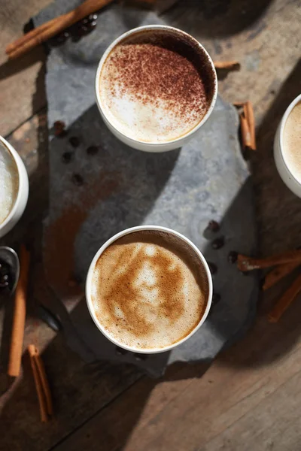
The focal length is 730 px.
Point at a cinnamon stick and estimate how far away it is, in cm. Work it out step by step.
Pixel: (19, 314)
Edges: (13, 376), (24, 246)
Apparent span = sqrt((24 - 13)**2 + (376 - 246)**2) = 130 px
True span ~ 8.5 cm
Distance from the camera = focal length * true span / apparent span = 730 * 8.5 / 130 = 47.7 cm
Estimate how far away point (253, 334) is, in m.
0.491
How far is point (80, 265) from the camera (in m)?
0.477
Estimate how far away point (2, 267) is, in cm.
47.8
